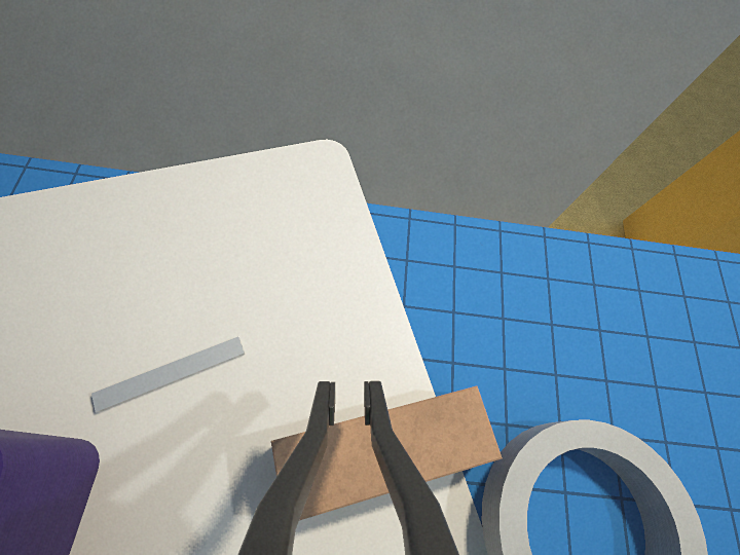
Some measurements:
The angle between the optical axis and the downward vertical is 23 deg.
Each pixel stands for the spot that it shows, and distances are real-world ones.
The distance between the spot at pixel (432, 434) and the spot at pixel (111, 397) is 16.8cm.
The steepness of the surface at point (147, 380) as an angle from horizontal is 0 deg.
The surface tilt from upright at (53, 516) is 0 deg.
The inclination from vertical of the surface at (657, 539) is 0 deg.
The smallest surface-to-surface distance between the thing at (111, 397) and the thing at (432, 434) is 5.2cm.
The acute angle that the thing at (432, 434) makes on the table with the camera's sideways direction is 15 deg.
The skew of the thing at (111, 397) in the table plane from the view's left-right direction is 24 deg.
